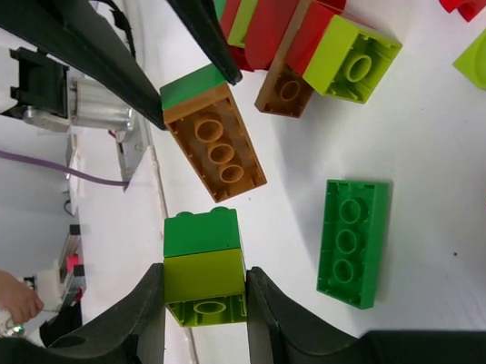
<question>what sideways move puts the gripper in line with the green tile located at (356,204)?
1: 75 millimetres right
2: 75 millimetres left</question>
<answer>1</answer>
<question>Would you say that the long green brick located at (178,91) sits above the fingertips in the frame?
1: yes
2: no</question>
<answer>1</answer>
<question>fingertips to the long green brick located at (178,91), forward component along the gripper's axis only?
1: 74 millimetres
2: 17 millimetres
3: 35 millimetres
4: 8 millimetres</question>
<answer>1</answer>
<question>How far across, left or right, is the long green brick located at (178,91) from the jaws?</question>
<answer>13 millimetres left</answer>
